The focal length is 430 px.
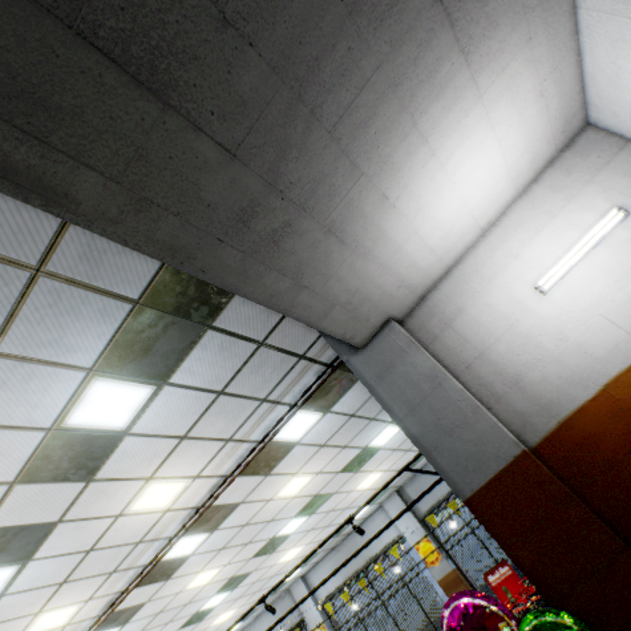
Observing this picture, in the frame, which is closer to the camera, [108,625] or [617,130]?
[617,130]

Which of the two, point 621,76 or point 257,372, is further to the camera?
point 257,372

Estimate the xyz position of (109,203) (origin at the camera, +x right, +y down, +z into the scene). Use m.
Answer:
(-1.10, -0.59, 2.24)

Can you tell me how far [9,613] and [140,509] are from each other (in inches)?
105

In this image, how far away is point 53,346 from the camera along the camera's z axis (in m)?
3.69

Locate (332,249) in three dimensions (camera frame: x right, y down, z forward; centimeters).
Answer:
(12, -51, 344)

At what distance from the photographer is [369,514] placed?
14.6m

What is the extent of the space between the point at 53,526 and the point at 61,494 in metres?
0.74

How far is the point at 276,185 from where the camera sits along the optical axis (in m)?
2.77

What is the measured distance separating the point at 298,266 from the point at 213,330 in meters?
1.78

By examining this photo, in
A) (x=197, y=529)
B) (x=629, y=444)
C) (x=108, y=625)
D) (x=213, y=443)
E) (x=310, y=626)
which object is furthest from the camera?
(x=310, y=626)

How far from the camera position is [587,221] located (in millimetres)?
4077

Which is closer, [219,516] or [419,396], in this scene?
[419,396]

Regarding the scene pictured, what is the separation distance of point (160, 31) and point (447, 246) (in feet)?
10.4

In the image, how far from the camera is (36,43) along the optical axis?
1.71 m

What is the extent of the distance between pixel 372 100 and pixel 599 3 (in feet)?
5.61

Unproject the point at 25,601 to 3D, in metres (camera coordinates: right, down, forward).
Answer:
(-4.56, 4.50, 6.09)

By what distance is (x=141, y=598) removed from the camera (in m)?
8.50

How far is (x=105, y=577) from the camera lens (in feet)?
23.0

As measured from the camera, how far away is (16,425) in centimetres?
399

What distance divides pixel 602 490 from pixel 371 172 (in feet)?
10.1

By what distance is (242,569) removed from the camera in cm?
1094

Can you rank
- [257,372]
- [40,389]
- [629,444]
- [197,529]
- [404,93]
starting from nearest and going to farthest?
[404,93], [629,444], [40,389], [257,372], [197,529]
